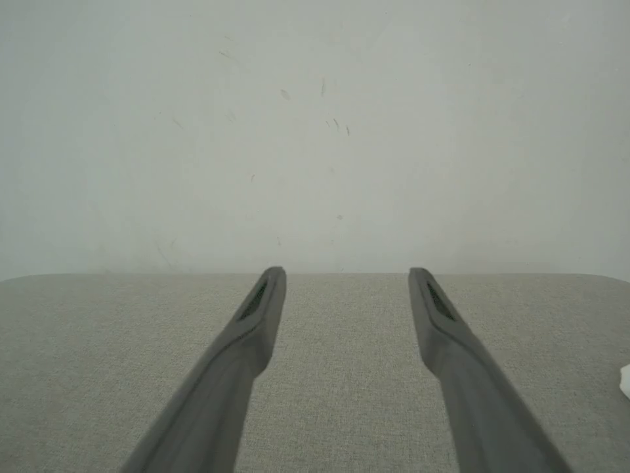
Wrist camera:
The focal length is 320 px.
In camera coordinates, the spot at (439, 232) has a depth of 22.5 inches.
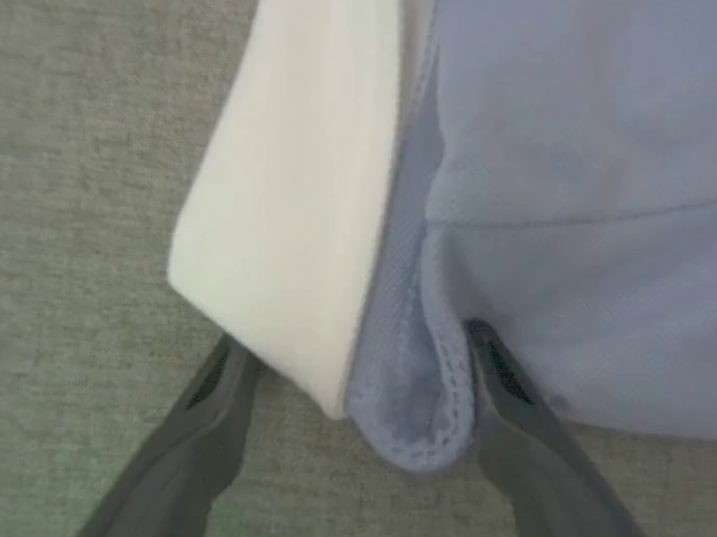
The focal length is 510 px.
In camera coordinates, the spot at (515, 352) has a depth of 3.7 inches.
